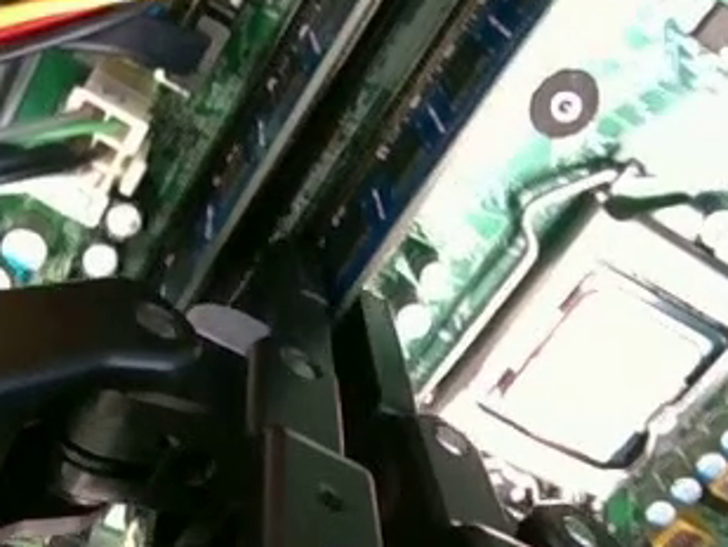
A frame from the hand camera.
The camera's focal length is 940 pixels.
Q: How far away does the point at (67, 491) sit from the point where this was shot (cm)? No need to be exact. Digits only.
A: 10
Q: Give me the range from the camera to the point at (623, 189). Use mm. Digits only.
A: 173
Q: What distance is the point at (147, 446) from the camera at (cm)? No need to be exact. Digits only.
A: 11
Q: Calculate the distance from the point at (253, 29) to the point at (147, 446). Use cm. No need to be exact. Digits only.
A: 8
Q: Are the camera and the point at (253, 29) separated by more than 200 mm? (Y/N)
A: N.
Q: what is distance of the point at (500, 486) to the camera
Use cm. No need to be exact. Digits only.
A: 20
